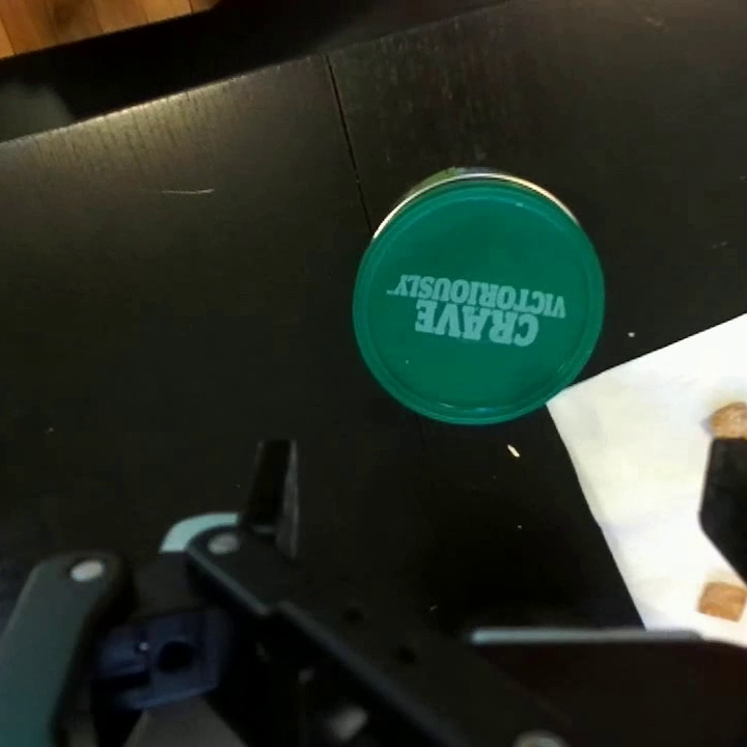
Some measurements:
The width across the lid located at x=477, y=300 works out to 8.9 centimeters.
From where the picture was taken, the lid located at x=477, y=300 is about 26.9 centimeters away.
